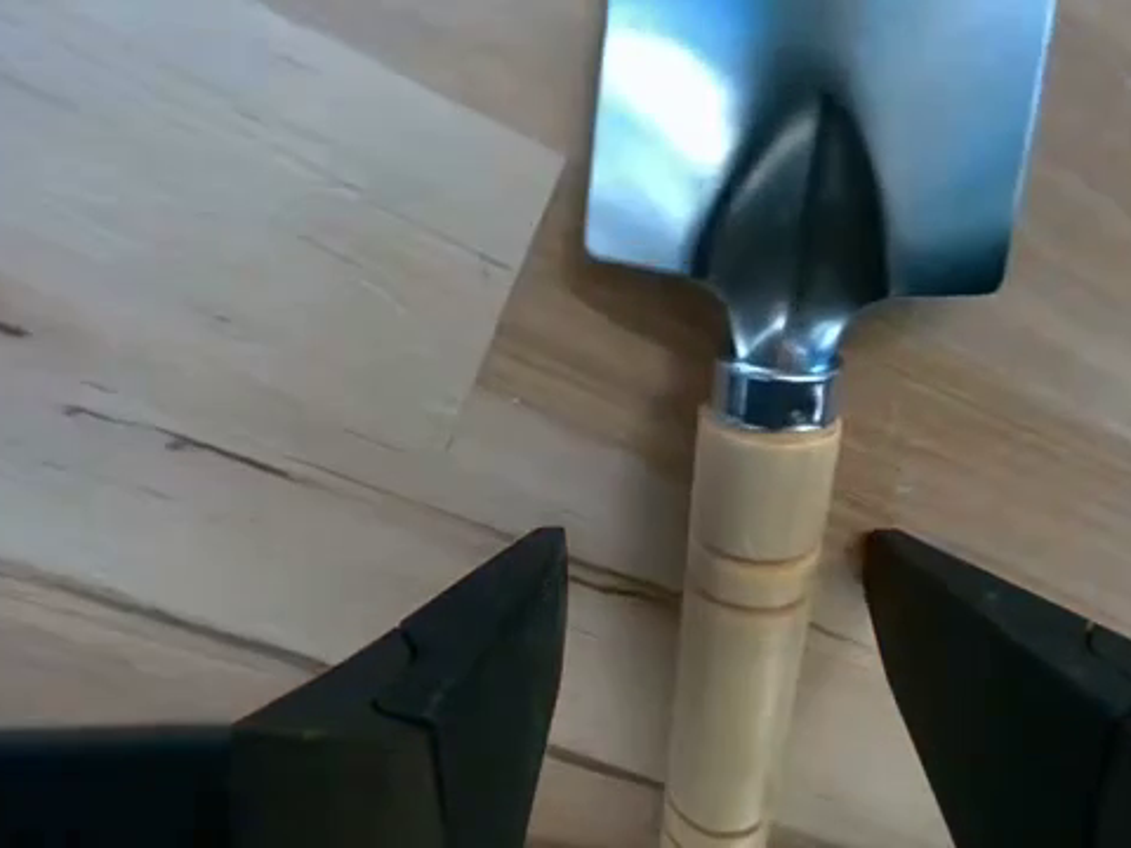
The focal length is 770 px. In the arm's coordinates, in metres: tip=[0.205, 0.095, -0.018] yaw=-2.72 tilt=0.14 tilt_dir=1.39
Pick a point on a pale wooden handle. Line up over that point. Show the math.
Pale wooden handle: pixel (745, 637)
Going straight down, the gripper lands at: (734, 554)
Offset right in the image ≈ 0.001 m
Offset up in the image ≈ 0.000 m
Image right, in the arm's axes = (cos(yaw), sin(yaw)) = (cos(-2.72), sin(-2.72)) = (-0.912, -0.409)
Image up, in the arm's axes = (-sin(yaw), cos(yaw)) = (0.409, -0.912)
Move = offset right * image right + offset up * image up = 0.001 * (-0.912, -0.409) + 0.000 * (0.409, -0.912) = (-0.001, 0.000) m
New position = tip + move = (0.205, 0.095) + (-0.001, 0.000) = (0.204, 0.095) m
Length of the move = sqrt((-0.001)^2 + 0.000^2) = 0.001 m
Lined up before the move (within 0.02 m)? 0.001 < 0.02, so yes
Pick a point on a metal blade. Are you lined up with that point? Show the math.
Metal blade: pixel (821, 142)
Going straight down, the gripper lands at: (734, 554)
Offset right in the image ≈ 0.006 m
Offset up in the image ≈ 0.057 m
Image right, in the arm's axes = (cos(yaw), sin(yaw)) = (cos(-2.72), sin(-2.72)) = (-0.912, -0.409)
Image up, in the arm's axes = (-sin(yaw), cos(yaw)) = (0.409, -0.912)
Move = offset right * image right + offset up * image up = 0.006 * (-0.912, -0.409) + 0.057 * (0.409, -0.912) = (0.018, -0.054) m
New position = tip + move = (0.205, 0.095) + (0.018, -0.054) = (0.223, 0.041) m
Length of the move = sqrt(0.018^2 + (-0.054)^2) = 0.057 m
Lined up (within 0.02 m)? 0.057 >= 0.02, so no
